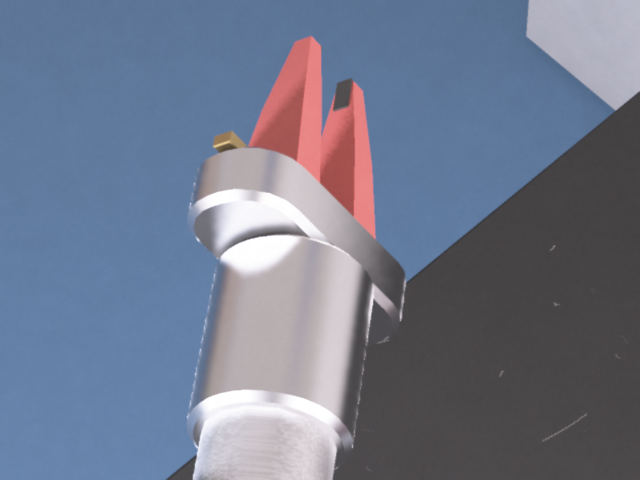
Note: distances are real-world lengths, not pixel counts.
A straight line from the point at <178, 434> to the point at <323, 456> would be one hundred twenty-five centimetres long.
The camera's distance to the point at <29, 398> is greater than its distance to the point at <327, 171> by one hundred sixteen centimetres.
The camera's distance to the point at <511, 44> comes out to two hundred thirty-three centimetres.
